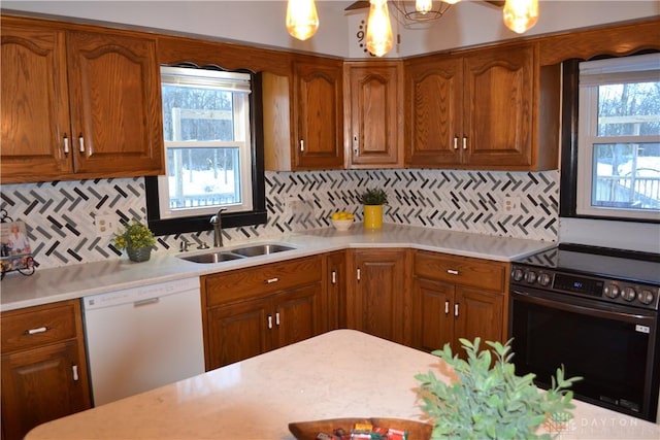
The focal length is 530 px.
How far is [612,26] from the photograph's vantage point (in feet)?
9.18

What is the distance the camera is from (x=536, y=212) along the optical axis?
350 centimetres

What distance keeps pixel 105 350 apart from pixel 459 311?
203 cm

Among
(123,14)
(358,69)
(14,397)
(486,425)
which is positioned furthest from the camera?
(358,69)

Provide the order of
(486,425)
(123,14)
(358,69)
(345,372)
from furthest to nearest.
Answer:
(358,69)
(123,14)
(345,372)
(486,425)

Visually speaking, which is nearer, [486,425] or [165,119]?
[486,425]

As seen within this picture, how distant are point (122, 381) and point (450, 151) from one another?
2.43 metres

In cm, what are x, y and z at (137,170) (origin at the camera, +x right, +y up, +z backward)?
(-104, 27, -287)

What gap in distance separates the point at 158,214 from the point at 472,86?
2.15 m

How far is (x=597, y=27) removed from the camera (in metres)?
2.84

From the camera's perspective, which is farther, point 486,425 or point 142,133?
point 142,133

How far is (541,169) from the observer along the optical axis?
3246 mm

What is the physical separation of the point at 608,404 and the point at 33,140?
3088 mm

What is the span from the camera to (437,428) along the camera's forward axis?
90 centimetres

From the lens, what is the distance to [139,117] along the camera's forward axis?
9.31ft

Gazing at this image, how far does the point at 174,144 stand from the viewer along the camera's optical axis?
331 centimetres

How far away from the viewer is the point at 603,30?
9.32ft

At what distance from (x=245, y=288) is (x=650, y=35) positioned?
2.51m

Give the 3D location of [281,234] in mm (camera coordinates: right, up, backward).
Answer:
(-360, -106, -3879)

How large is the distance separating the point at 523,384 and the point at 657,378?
2021 millimetres

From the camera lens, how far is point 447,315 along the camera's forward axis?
3.36 m

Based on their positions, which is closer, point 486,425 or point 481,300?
point 486,425

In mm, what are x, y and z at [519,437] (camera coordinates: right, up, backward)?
(315, -362, -880)
